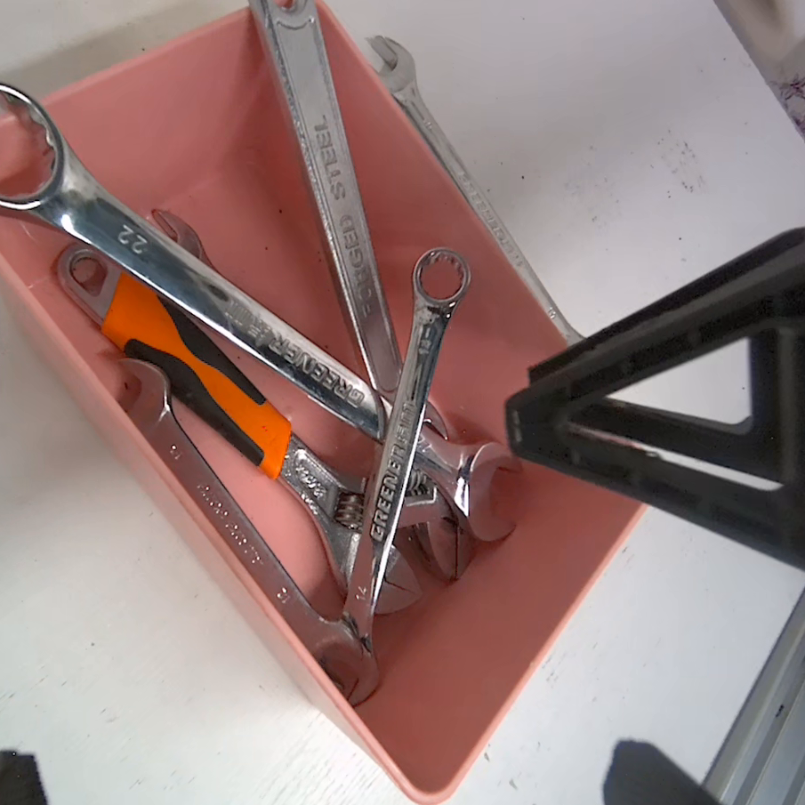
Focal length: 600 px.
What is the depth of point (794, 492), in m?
0.118
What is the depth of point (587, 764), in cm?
30.2
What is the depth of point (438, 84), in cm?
36.0
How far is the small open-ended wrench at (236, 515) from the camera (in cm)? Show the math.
True size ≈ 16.5 cm
Edges: (121, 362), (370, 693)
Size in the image = sqrt((370 - 121)^2 + (693 - 362)^2) = 414 px
Depth = focal length * true size / size in the image = 600 * 16.5 / 414 = 23.9 cm
